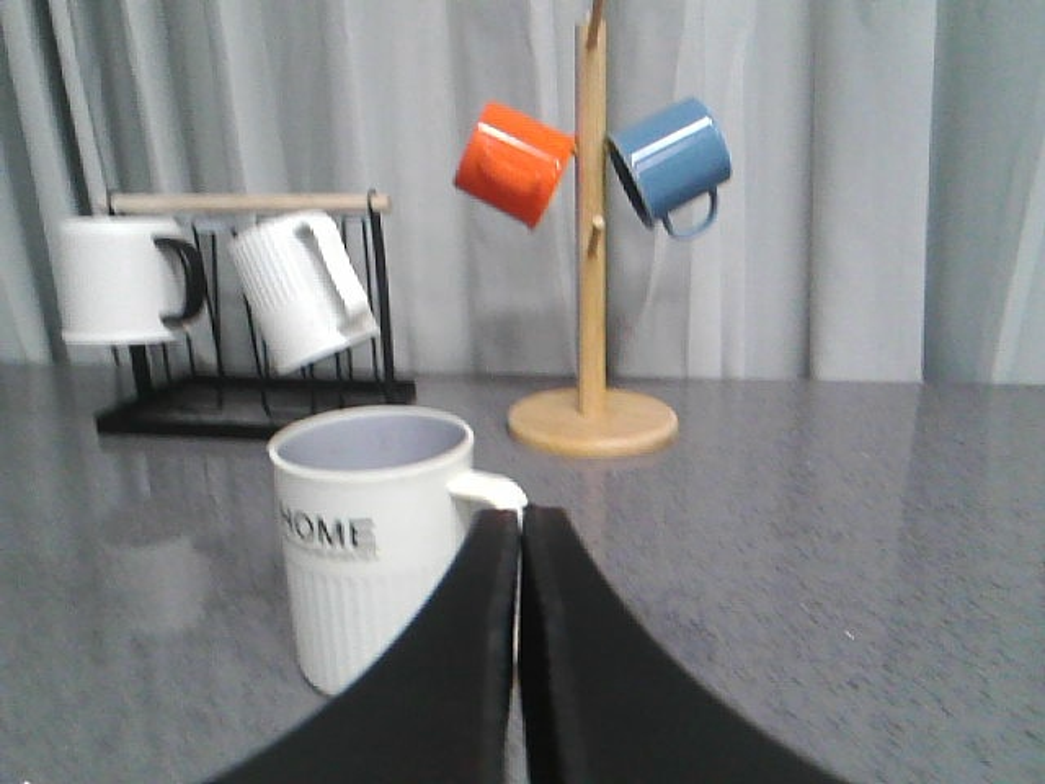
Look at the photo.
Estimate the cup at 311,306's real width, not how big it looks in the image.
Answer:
7.6 cm
